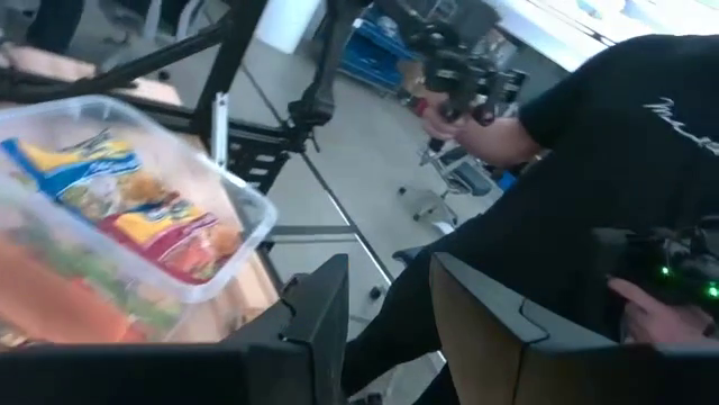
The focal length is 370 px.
Of the spot at 36,140 and the spot at 251,162, which is a longer way from the camera? Answer in a sentence. The spot at 251,162 lies farther out.
the spot at 174,54 further than 0.5 m from cam
(yes/no) Yes.
Between the spot at 335,242 and the spot at 364,142, which is nearer the lens? Answer in a sentence. The spot at 335,242 is closer to the camera.
distance camera the spot at 243,93
[m] Answer in a sentence. The depth is 3.18 m.
